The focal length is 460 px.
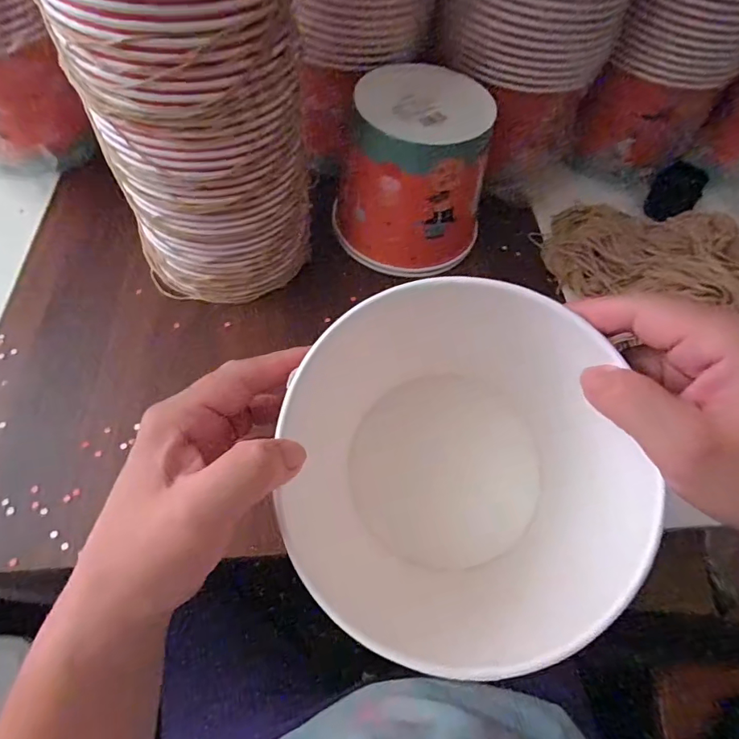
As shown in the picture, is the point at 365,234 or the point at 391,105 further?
the point at 365,234

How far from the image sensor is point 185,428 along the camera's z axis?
192 mm

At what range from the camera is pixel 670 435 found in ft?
0.550

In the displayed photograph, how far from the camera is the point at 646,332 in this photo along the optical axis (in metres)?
0.186

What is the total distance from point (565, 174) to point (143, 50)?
1.617 feet

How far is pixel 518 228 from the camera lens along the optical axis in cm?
55.1

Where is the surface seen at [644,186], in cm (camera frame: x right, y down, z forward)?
(34.4, -22.9, 57.8)

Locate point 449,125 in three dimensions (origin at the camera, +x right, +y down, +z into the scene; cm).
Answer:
(7.1, -21.6, 40.7)

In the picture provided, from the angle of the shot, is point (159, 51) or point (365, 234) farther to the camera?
point (365, 234)

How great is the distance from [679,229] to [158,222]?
19.69 inches

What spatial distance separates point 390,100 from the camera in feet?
1.370

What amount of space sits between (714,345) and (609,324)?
0.038 m

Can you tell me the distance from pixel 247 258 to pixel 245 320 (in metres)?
0.061

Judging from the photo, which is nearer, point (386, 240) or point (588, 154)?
point (386, 240)

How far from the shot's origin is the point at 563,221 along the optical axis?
54.1 cm

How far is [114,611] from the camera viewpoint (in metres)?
0.169

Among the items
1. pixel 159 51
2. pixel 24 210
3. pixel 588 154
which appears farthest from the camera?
pixel 588 154

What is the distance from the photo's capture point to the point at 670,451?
169mm

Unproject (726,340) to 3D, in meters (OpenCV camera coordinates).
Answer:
(0.128, -0.011, 0.166)

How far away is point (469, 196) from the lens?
448 millimetres

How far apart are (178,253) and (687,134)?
1.903 feet

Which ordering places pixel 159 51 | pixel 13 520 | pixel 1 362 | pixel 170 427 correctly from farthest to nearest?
pixel 1 362
pixel 13 520
pixel 159 51
pixel 170 427

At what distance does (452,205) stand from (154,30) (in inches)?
10.65
